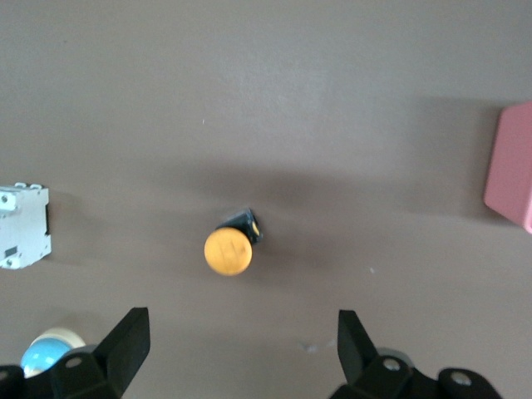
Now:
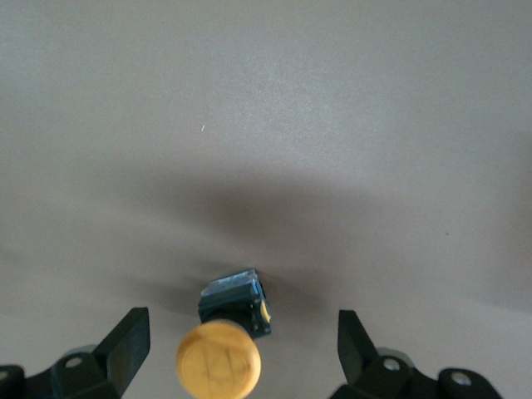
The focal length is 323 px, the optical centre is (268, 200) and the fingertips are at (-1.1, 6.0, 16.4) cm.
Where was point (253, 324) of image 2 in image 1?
[249, 236]
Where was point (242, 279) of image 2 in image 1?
[240, 213]
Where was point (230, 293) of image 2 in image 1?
[233, 220]
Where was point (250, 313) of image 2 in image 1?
[246, 229]
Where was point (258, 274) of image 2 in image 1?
[251, 210]
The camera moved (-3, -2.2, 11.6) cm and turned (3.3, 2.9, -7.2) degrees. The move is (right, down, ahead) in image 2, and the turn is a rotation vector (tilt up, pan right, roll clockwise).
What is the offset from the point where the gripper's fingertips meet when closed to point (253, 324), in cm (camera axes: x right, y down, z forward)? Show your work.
Match in image 1: (249, 236)
Lens distortion: small
With the camera's turn undone = (249, 236) rotated by (-3.3, -2.9, 7.2) degrees = (227, 251)
Disparity in y = 251 - 324 = -73 px
Pixels from centre = 251 - 200 = 51 px
Depth = (focal length * move down - pixels from centre * move ahead) / disparity = (323 * (-2.2) - 51 * 11.6) / (-73) = (-710.6 - 591.6) / (-73) = -1302.2 / (-73) = 17.8 cm
Right of the camera = (x - centre x) * depth / focal length = (253 - 268) * 17.8 / 323 = -0.8 cm
Down from the camera = (y - centre y) * depth / focal length = (324 - 200) * 17.8 / 323 = 6.8 cm
From the fingertips = (right, down, depth) - fingertips = (-0.8, 6.8, 17.8) - (-1.1, 6.0, 16.4) = (0.3, 0.8, 1.4) cm
If I closed now, would that point be between the fingertips? maybe
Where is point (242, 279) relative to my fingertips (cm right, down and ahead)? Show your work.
Match in image 1: (240, 213)
Lens distortion: small
With the camera's turn undone = (240, 213) rotated by (-3.3, -2.9, 7.2) degrees = (221, 227)
Disparity in y = 227 - 279 = -52 px
Pixels from centre = 227 - 200 = 27 px
Depth = (focal length * move down - pixels from centre * move ahead) / disparity = (323 * (-2.2) - 27 * 11.6) / (-52) = (-710.6 - 313.2) / (-52) = -1023.8 / (-52) = 19.7 cm
Right of the camera = (x - centre x) * depth / focal length = (242 - 268) * 19.7 / 323 = -1.6 cm
Down from the camera = (y - centre y) * depth / focal length = (279 - 200) * 19.7 / 323 = 4.8 cm
From the fingertips = (right, down, depth) - fingertips = (-1.6, 4.8, 19.7) - (-1.1, 6.0, 16.4) = (-0.5, -1.2, 3.3) cm
If I closed now, would that point be between the fingertips? no
